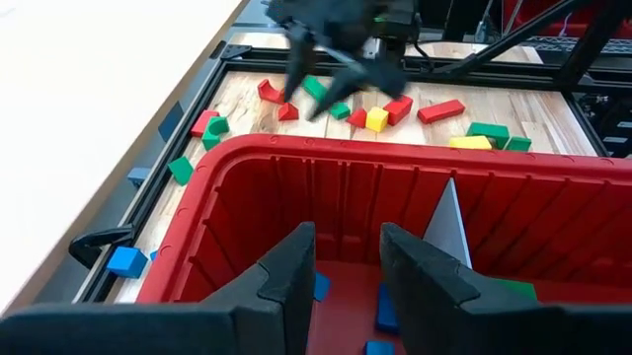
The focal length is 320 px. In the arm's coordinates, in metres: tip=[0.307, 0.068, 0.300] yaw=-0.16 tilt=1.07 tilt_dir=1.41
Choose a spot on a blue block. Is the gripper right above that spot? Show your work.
Blue block: pixel (128, 260)
Where the gripper would land: below the image
Gap right in the image: about -0.254 m
Gap up in the image: about 0.132 m
Image right, in the arm's axes = (cos(yaw), sin(yaw)) = (cos(-0.16), sin(-0.16)) = (0.987, -0.159)
Image up, in the arm's axes = (-sin(yaw), cos(yaw)) = (0.159, 0.987)
Move = gap right * image right + gap up * image up = -0.254 * (0.987, -0.159) + 0.132 * (0.159, 0.987) = (-0.230, 0.171) m
New position = tip + move = (0.307, 0.068) + (-0.230, 0.171) = (0.077, 0.239) m
Distance to move = sqrt((-0.230)^2 + 0.171^2) = 0.287 m
Lined up (within 0.02 m)? 0.287 >= 0.02, so no
